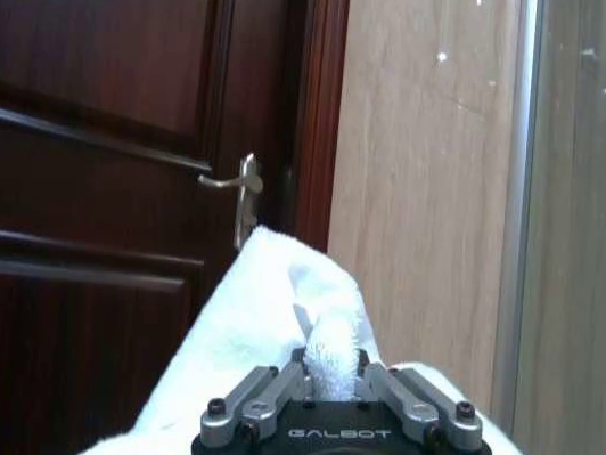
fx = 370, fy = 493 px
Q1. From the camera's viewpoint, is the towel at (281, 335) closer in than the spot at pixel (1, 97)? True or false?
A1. true

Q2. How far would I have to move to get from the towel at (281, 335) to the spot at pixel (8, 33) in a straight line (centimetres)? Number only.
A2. 63.0

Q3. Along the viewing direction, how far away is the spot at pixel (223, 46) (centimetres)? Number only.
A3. 71.2

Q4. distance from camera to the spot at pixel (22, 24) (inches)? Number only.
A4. 23.1

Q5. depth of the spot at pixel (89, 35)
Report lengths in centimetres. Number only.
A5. 62.3

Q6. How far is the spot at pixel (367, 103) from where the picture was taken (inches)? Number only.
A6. 28.9

